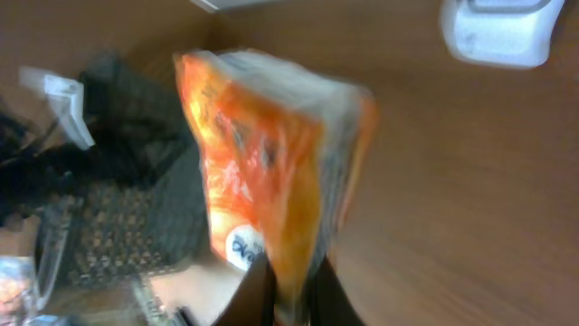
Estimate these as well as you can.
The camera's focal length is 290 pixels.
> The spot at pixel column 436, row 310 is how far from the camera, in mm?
324
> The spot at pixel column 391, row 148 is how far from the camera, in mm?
398
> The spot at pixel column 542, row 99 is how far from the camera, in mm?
303
